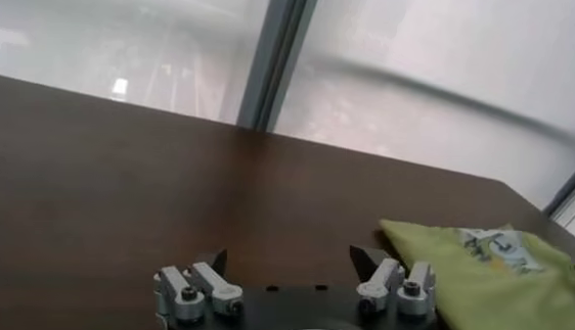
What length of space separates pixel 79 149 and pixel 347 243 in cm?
37.9

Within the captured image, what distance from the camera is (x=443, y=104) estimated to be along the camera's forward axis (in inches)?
36.33

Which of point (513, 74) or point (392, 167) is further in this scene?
point (513, 74)

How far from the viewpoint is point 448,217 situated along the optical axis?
24.05 inches

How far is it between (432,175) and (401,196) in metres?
0.18

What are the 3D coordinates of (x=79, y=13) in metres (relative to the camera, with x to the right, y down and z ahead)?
(-0.388, -0.281, 0.617)

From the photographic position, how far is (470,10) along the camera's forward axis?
0.80m

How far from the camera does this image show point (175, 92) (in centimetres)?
73.6

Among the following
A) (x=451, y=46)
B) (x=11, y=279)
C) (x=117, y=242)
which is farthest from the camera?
(x=451, y=46)

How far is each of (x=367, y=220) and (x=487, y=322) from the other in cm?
19.5

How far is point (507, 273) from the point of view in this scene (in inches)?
19.50

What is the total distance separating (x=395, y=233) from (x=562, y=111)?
0.90 m

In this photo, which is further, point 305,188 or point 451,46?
point 451,46

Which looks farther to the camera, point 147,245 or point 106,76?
point 106,76

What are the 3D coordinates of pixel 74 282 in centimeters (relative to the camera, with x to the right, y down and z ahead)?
(-18.7, 10.3, 28.3)

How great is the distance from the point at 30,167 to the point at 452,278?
54.0cm

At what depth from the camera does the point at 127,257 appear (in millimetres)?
322

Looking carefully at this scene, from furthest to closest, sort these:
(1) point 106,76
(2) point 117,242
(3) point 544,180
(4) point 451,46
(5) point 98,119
1. (3) point 544,180
2. (4) point 451,46
3. (1) point 106,76
4. (5) point 98,119
5. (2) point 117,242

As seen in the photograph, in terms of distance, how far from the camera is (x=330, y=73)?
0.80 meters

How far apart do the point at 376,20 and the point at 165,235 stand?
25.88 inches

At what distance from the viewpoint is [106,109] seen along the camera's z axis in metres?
0.54

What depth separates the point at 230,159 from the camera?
535 millimetres

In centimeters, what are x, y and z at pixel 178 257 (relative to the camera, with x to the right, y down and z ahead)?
(-11.3, 9.6, 34.2)
